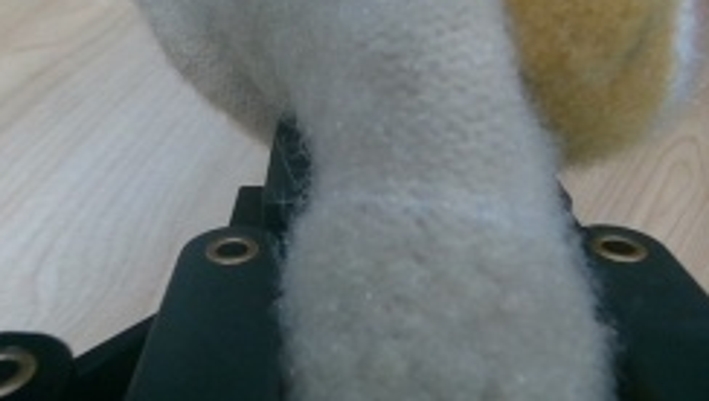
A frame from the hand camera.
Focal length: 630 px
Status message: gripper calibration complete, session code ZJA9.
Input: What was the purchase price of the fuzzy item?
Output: The photo cannot show its price.
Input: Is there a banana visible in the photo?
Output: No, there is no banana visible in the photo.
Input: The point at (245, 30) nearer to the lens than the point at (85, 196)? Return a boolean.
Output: True
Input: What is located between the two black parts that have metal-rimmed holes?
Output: A fuzzy, pale fabric item is located between the two black parts.
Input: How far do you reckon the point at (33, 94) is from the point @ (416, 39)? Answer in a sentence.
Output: That's roughly 20.8 cm.
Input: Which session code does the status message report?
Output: The status message reports the session code ZJA9.
